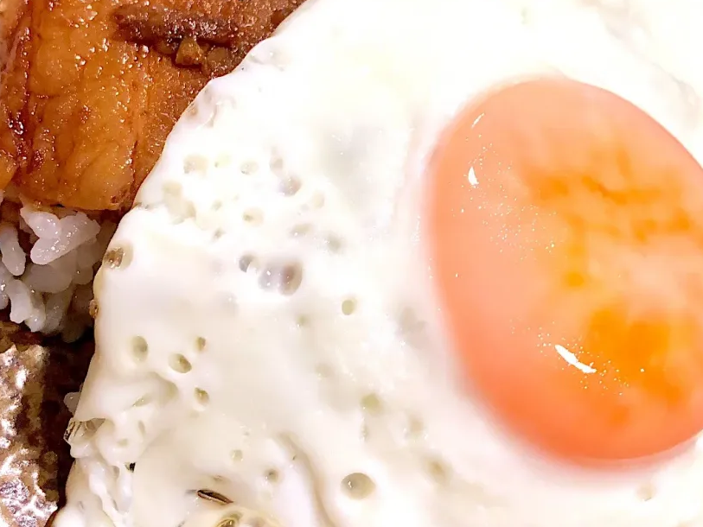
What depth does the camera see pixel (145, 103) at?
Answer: 15.3 centimetres
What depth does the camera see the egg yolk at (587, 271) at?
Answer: 14.0 centimetres
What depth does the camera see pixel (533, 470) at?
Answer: 14.2 centimetres
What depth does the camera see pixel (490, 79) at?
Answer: 15.1 centimetres
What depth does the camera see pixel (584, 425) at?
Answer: 14.0 centimetres
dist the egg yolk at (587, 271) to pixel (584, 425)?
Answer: 1.6 centimetres
